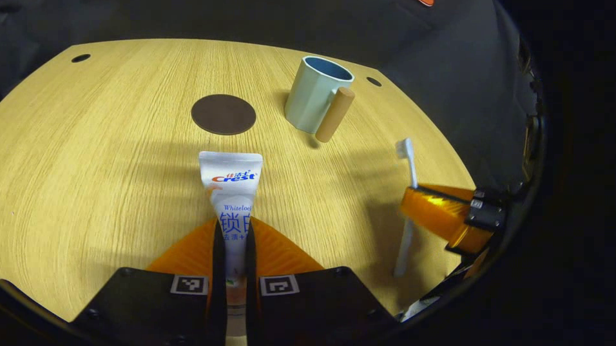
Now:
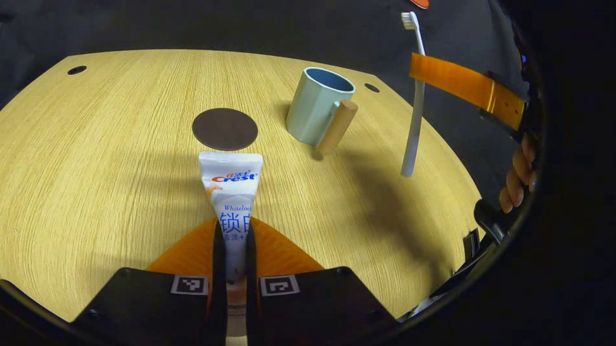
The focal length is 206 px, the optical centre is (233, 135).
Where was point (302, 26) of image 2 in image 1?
[304, 18]
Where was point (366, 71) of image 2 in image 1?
[368, 65]
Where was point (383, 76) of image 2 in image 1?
[385, 70]
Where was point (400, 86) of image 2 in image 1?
[402, 81]
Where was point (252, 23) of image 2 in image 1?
[255, 14]
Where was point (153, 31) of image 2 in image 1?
[156, 21]
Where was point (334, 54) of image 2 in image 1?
[335, 47]
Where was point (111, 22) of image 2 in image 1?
[114, 11]
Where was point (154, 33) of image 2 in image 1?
[157, 22]
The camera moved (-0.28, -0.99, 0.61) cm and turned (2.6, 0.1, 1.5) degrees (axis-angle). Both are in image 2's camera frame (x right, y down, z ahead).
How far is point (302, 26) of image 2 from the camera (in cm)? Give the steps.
In image 1: (304, 18)
Lens distortion: too large to triangulate
Depth ≈ 49.1 cm
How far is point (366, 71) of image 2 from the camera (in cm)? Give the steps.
In image 1: (368, 65)
Lens distortion: too large to triangulate
Depth ≈ 62.9 cm
